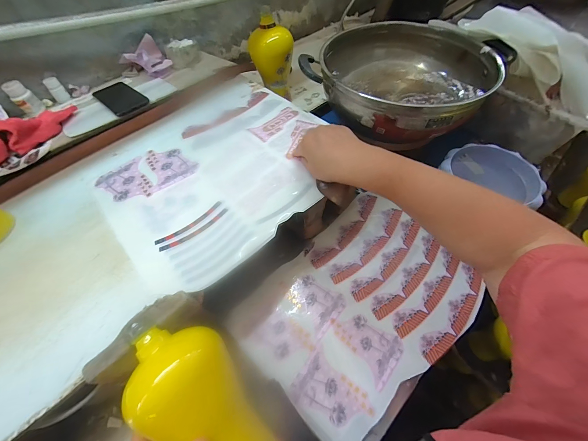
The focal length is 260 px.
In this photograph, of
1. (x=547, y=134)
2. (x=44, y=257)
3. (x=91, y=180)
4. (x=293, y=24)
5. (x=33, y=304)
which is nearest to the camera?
(x=33, y=304)

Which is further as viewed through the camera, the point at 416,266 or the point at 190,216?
the point at 416,266

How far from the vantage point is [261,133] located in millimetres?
493

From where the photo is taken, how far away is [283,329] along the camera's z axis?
1.359 feet

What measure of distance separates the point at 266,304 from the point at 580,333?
1.182ft

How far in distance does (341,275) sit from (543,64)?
56.2 cm

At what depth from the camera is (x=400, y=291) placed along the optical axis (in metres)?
0.45

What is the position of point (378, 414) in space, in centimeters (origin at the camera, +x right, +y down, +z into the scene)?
(10.9, 25.2, 33.7)

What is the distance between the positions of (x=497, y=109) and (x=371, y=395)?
648 mm

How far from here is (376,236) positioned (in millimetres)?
509

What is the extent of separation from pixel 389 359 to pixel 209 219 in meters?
0.34

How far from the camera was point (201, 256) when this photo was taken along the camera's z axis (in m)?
0.36

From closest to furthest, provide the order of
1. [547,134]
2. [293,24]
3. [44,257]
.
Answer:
[44,257], [547,134], [293,24]

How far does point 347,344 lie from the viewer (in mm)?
378

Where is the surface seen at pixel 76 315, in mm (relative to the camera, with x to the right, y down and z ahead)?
(-272, 119, 324)

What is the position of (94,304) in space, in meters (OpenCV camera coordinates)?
(-0.256, 0.108, 0.332)

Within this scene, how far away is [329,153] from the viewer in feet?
1.14

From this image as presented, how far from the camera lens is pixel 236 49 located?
861mm

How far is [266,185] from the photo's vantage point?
42.4 centimetres

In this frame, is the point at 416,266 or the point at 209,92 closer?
the point at 416,266

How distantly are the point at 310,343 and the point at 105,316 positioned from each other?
0.911 feet

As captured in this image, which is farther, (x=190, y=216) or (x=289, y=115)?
(x=289, y=115)

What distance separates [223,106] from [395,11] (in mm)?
852
